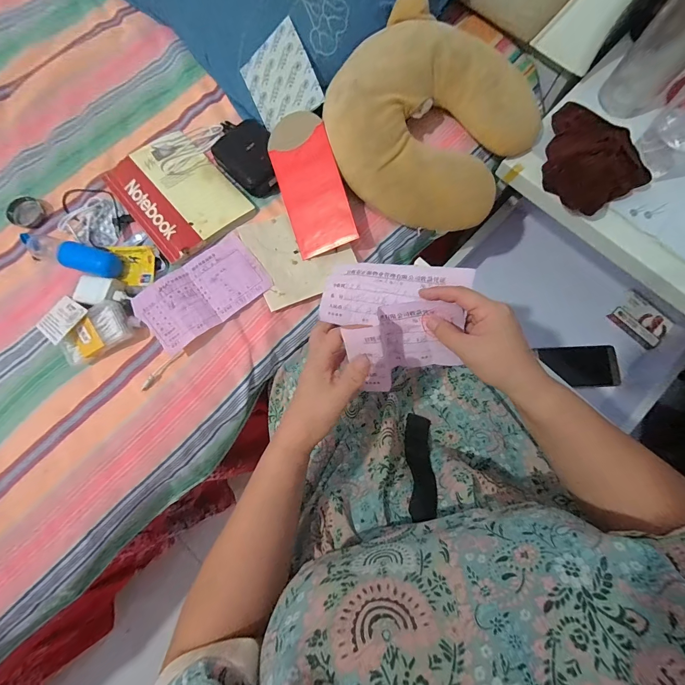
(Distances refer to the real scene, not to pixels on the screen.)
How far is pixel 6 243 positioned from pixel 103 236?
0.464 ft

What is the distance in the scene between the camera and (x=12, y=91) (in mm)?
548

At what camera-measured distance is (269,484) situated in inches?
12.14

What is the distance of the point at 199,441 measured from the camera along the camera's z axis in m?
0.45

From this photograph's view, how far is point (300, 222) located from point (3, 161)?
46.9 centimetres

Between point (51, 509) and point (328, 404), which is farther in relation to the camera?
point (51, 509)

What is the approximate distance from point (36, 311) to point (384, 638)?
1.915ft

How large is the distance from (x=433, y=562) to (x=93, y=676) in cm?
119.5

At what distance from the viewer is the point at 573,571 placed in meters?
0.23

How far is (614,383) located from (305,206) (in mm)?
615

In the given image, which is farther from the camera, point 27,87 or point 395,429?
point 27,87

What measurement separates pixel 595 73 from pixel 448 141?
0.23m

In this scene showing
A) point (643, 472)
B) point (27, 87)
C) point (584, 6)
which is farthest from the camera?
point (27, 87)

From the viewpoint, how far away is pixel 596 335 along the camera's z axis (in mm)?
618

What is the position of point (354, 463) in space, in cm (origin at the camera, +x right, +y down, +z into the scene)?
(1.5, 15.3, 42.2)

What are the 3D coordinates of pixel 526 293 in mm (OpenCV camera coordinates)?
(351, -93, 640)

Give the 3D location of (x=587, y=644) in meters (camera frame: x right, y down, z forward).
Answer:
(0.143, 0.176, 0.195)

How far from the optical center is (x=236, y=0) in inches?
18.76

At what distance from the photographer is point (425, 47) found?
1.449ft

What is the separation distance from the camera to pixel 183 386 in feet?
1.44

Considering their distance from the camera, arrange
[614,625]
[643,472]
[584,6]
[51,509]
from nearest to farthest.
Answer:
1. [614,625]
2. [643,472]
3. [51,509]
4. [584,6]

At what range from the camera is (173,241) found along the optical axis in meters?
0.46

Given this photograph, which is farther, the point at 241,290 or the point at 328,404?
the point at 241,290
